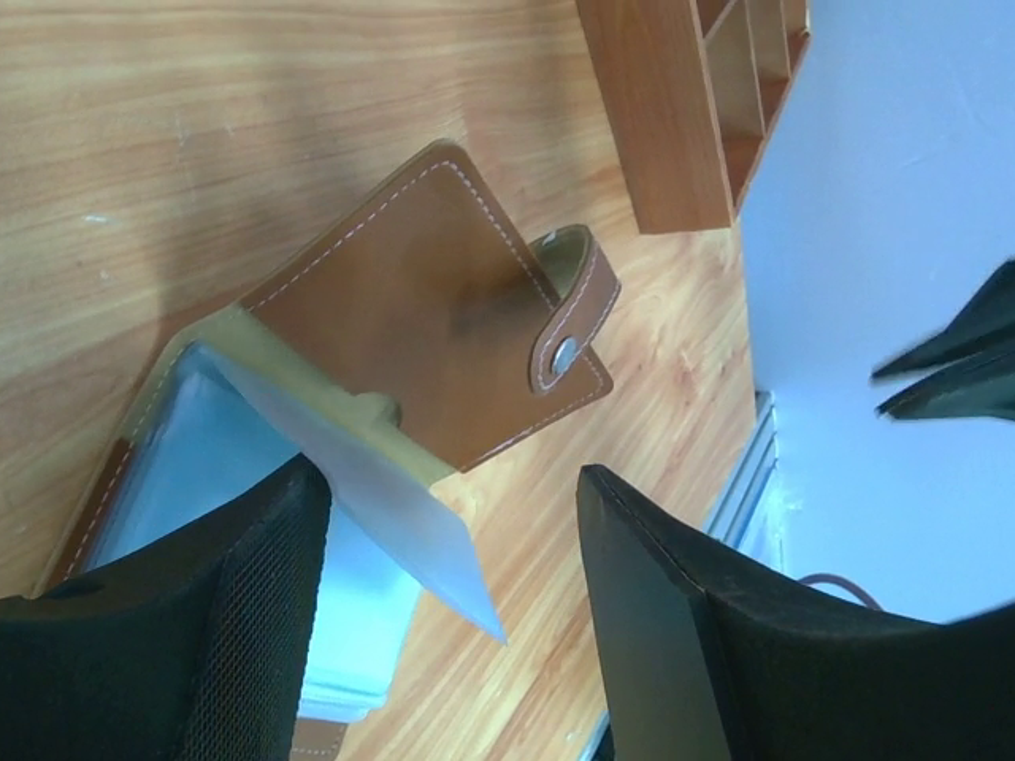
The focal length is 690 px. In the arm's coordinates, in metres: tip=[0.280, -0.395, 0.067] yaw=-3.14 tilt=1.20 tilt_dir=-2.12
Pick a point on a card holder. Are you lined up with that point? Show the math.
Card holder: at (422, 325)
Spot straight below the gripper: (285, 458)
Offset right in the picture ≈ 0.008 m
Offset up in the picture ≈ 0.034 m
Picture right, in the arm's axes = (cos(yaw), sin(yaw)) = (cos(-3.14), sin(-3.14)) = (-1.000, -0.002)
Picture up, in the arm's axes = (-sin(yaw), cos(yaw)) = (0.002, -1.000)
Move = offset right × picture right + offset up × picture up = 0.008 × (-1.000, -0.002) + 0.034 × (0.002, -1.000) = (-0.008, -0.034) m
Goal = tip + move = (0.280, -0.395) + (-0.008, -0.034) = (0.272, -0.429) m
Distance to move = √((-0.008)² + (-0.034)²) = 0.035 m
Lined up (within 0.02 m)? 0.035 ≥ 0.02, so no
